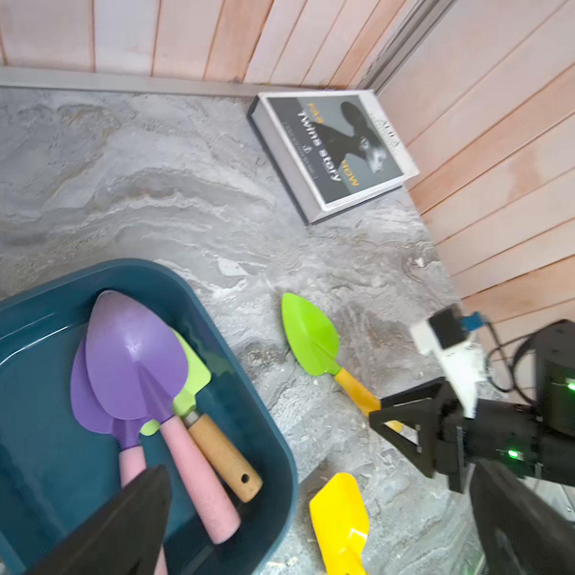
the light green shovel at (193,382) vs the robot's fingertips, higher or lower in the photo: higher
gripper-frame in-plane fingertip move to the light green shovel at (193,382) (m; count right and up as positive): [-0.119, -0.117]
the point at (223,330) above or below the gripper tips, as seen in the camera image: above
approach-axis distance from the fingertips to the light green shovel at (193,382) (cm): 17.3
